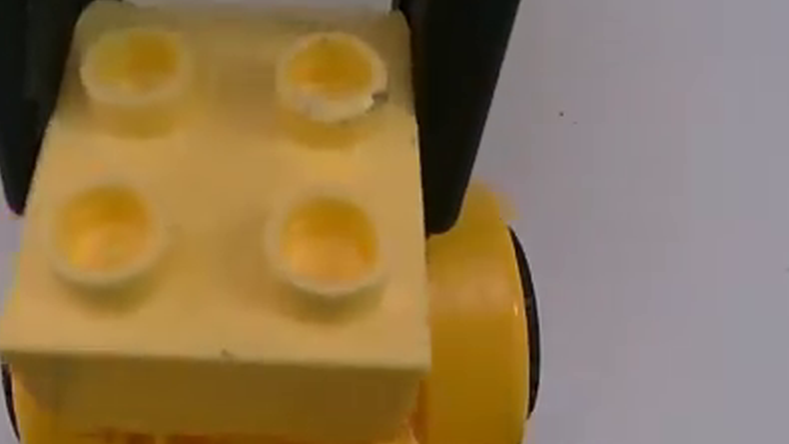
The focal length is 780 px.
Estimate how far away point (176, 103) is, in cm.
6.8
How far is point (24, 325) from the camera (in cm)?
6.0
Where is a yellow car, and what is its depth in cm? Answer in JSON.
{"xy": [476, 339], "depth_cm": 8.3}
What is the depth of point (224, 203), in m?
0.065
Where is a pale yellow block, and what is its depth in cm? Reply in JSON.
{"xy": [216, 241], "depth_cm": 6.4}
